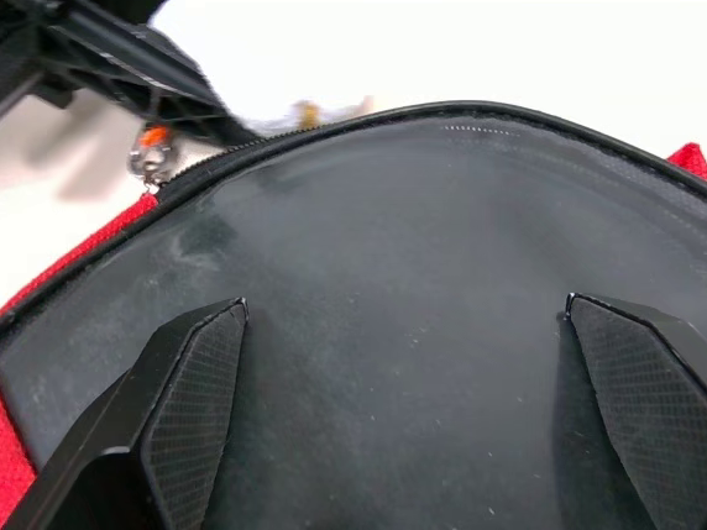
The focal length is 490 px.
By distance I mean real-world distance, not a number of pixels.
[request] From point column 600, row 263, how far is point column 689, row 227?
[reply] 3 cm.
[request] Could you estimate how far point column 293, row 167 is from the camera?
(A) 4 cm
(B) 7 cm
(C) 13 cm
[reply] C
[request] Distance of point column 304, row 224 from the lens?
(A) 12 cm
(B) 20 cm
(C) 54 cm
(D) 33 cm
[reply] A
[request] Let me know the depth of point column 680, row 414.
(A) 10 cm
(B) 7 cm
[reply] B
[request] Estimate the distance that separates point column 680, row 414 and point column 293, row 167.
(A) 5 cm
(B) 10 cm
[reply] B
